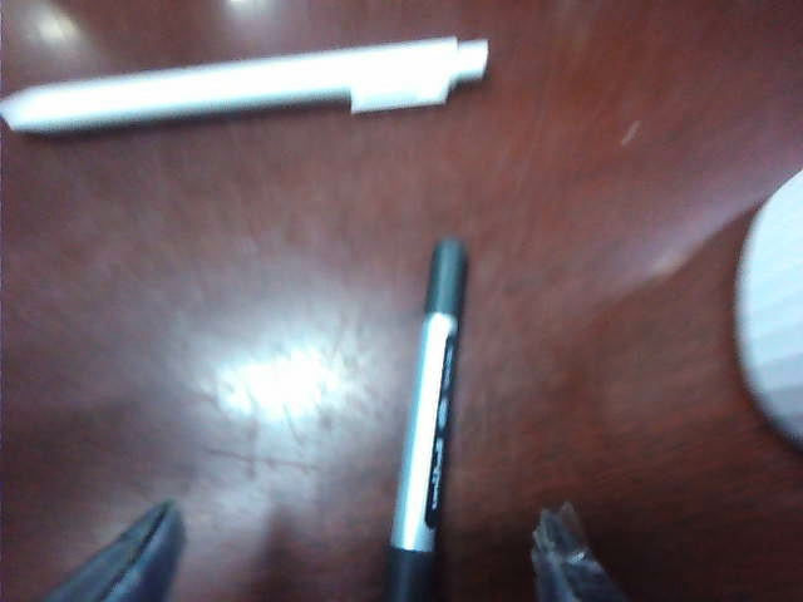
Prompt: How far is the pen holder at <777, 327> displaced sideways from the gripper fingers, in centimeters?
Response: Right 9.2 centimeters.

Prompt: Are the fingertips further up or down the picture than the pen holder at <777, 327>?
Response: Down.

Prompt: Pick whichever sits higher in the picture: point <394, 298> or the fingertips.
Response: Point <394, 298>.

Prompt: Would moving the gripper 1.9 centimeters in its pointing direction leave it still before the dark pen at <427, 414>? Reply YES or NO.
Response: YES.

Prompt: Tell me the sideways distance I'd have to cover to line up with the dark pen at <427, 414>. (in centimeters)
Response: Right 1.3 centimeters.

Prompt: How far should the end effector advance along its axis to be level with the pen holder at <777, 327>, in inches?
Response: 1.9 inches.

